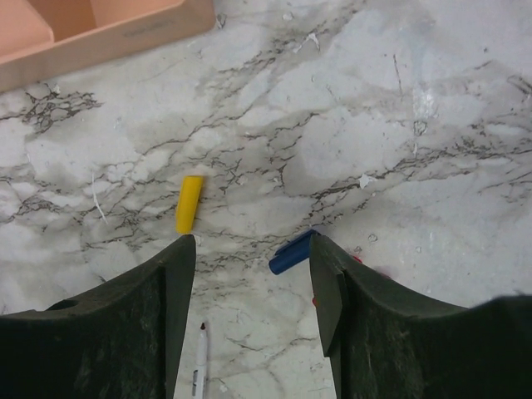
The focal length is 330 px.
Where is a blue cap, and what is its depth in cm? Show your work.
Position in the image: (291, 253)
Endpoints: (288, 242), (300, 261)
Span in the image = sqrt((300 - 288)**2 + (261 - 242)**2) = 22 px
True span ~ 1.5 cm
Distance = focal length * true span / span in the image = 330 * 1.5 / 22 = 22.5 cm
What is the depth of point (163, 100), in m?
0.218
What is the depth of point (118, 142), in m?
0.231
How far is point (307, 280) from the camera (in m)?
0.223
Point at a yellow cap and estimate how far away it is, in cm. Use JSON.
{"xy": [189, 203], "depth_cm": 21.9}
